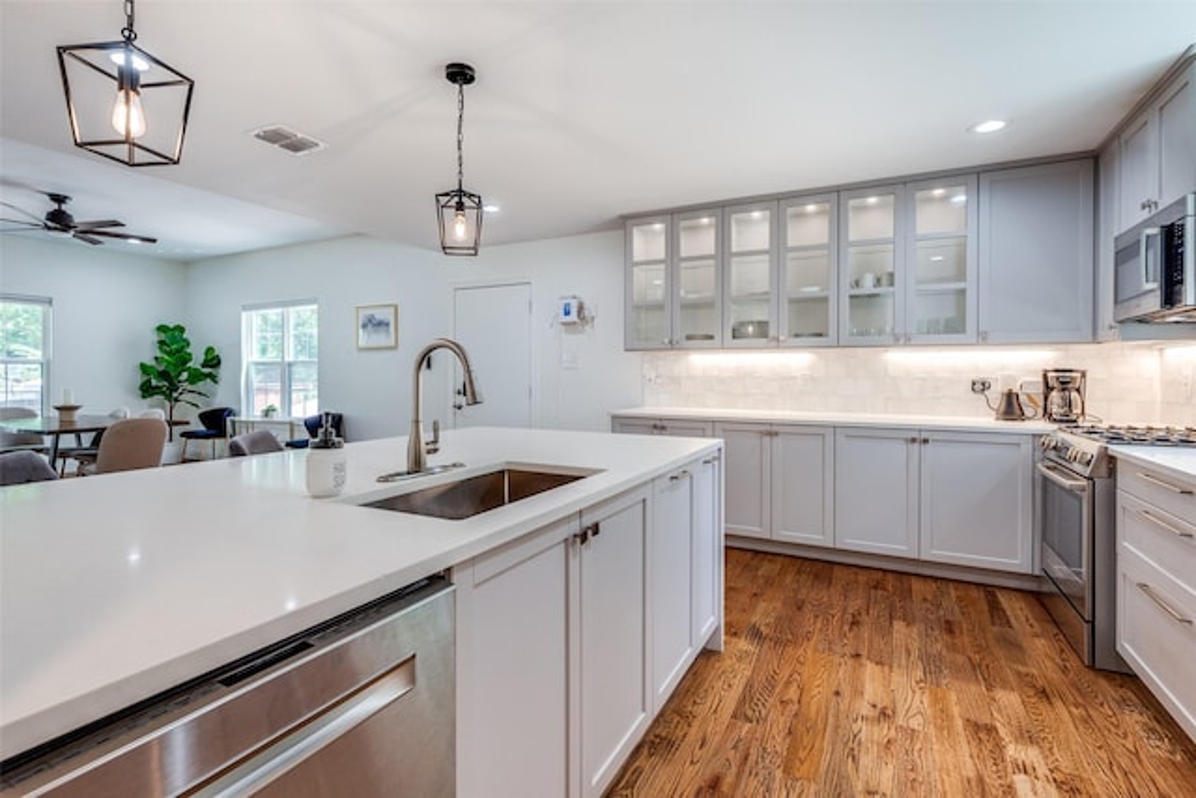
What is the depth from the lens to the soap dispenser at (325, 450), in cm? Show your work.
Opposite edges: (326, 412), (325, 498)
Real size across the line of sight ≈ 20.6 cm
Apparent size = √((326 − 325)² + (498 − 412)²) = 86 px
Focal length ≈ 570 px
Distance = focal length × real size ÷ apparent size = 570 × 20.6 ÷ 86 = 136.5 cm
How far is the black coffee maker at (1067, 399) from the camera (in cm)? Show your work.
Opposite edges: (1064, 368), (1064, 423)
Real size across the line of sight ≈ 31.3 cm
Apparent size = 423 − 368 = 55 px
Distance = focal length × real size ÷ apparent size = 570 × 31.3 ÷ 55 = 324.4 cm
